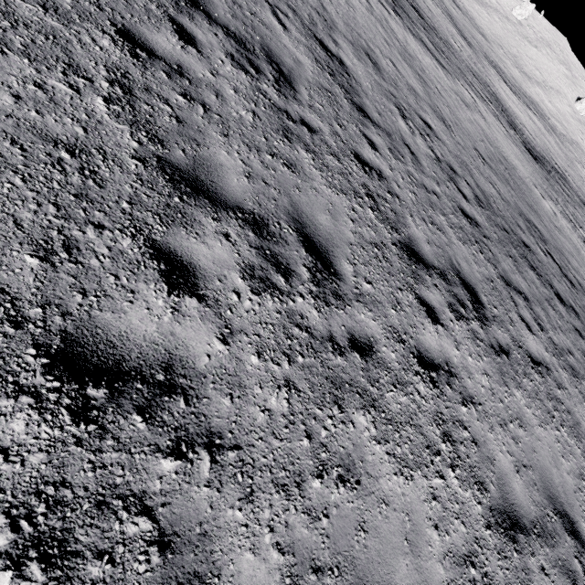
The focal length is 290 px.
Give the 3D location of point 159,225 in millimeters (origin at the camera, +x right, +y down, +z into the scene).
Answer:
(-1284, -649, 2824)

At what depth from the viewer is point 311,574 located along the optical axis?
229 centimetres

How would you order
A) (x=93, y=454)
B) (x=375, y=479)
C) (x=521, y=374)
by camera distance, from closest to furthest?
1. (x=93, y=454)
2. (x=375, y=479)
3. (x=521, y=374)

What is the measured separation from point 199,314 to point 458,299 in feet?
16.8

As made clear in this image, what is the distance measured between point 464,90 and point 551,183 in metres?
11.2

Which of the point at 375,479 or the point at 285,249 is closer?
the point at 375,479

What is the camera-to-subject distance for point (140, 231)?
269 cm

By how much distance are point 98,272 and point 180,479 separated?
169cm

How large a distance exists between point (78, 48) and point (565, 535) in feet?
29.7

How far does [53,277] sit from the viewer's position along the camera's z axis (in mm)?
2152

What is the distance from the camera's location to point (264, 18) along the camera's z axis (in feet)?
20.6

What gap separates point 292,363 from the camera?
302 cm

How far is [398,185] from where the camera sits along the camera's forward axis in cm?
649

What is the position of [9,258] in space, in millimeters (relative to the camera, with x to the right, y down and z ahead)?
(-1985, -241, 2053)

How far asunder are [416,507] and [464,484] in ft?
3.31

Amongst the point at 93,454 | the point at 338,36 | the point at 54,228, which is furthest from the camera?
the point at 338,36

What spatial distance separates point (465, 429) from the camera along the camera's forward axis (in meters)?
4.14

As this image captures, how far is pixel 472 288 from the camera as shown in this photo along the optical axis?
20.8 feet

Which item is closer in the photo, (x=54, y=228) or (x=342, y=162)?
(x=54, y=228)

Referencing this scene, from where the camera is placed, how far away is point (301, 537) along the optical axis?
2.37 metres

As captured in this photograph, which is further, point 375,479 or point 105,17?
point 105,17

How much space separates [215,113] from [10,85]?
213 centimetres

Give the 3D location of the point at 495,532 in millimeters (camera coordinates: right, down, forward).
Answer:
(2508, 2959, 3607)
